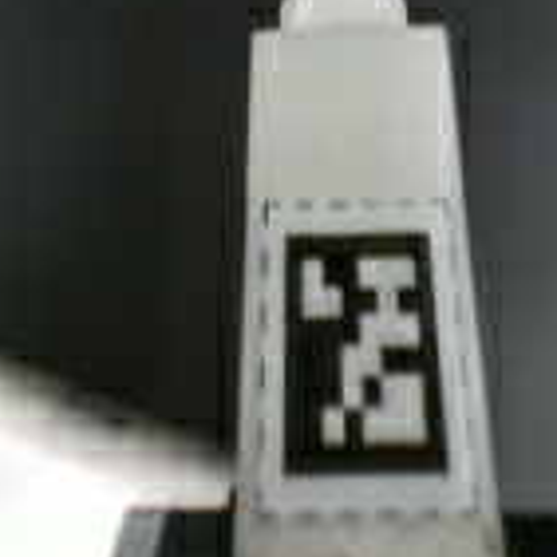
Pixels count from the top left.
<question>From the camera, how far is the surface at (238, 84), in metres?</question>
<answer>0.224 m.</answer>
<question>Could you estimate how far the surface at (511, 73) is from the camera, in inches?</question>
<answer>8.7 in.</answer>
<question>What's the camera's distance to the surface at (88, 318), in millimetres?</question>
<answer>222 mm.</answer>
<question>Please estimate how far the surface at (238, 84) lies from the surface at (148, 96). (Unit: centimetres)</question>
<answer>3.2 cm.</answer>
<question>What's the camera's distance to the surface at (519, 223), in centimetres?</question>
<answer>21.9 cm.</answer>
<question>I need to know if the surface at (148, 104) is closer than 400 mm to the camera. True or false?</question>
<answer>True.</answer>
